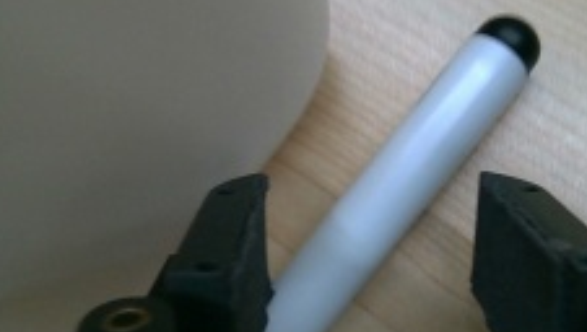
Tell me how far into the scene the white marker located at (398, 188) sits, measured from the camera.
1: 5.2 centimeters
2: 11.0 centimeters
2
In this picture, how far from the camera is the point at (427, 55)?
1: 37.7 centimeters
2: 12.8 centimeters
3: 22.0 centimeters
2
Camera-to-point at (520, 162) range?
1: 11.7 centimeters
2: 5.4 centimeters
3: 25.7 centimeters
1
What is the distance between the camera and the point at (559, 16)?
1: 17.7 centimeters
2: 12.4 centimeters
2
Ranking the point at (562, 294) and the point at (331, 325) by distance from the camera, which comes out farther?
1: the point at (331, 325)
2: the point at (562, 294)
1
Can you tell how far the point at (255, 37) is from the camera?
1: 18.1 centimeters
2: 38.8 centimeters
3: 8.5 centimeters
3
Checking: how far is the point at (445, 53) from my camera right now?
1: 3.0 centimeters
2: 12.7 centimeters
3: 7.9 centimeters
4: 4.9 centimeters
2
